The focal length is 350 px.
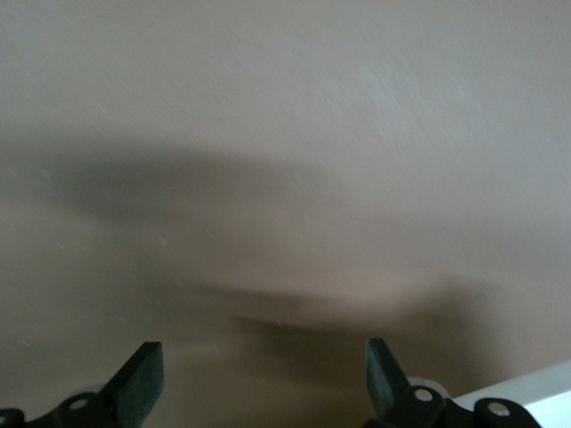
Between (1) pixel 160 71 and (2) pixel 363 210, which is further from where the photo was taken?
(2) pixel 363 210

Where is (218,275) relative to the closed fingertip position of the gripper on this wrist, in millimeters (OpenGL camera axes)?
(-27, 31, -22)

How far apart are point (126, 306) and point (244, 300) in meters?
0.064

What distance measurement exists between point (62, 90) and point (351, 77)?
13.5 cm

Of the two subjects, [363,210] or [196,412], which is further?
[196,412]

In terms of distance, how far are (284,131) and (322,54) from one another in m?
0.039

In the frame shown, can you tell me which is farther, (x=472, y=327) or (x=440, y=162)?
(x=472, y=327)

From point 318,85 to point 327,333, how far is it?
13.7cm

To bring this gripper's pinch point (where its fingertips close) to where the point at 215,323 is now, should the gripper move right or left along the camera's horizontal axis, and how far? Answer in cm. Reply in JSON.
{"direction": "left", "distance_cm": 3.1}

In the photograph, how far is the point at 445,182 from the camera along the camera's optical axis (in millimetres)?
182

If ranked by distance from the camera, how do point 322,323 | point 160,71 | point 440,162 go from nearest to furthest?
point 160,71 → point 440,162 → point 322,323

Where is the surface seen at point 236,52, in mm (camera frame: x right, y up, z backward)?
(-24, 76, -158)

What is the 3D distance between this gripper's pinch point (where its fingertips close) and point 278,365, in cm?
4.8

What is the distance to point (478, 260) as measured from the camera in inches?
7.70

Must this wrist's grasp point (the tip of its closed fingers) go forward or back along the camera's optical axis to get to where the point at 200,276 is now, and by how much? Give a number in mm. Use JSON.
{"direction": "forward", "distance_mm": 22}

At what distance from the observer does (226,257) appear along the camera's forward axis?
0.184 meters

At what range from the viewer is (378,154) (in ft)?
0.575

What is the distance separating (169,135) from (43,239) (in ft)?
0.280

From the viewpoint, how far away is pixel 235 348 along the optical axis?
200 mm

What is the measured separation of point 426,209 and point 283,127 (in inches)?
3.46

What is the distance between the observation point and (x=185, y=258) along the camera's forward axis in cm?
18.3

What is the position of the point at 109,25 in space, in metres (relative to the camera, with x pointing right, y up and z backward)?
(-0.079, 0.085, -0.151)

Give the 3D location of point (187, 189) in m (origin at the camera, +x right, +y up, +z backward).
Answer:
(-0.050, 0.014, -0.173)

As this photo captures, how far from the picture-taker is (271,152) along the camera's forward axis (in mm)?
171

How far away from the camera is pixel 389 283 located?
7.69 inches

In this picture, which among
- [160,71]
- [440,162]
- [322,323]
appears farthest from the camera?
[322,323]

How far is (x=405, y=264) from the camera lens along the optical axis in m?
0.193
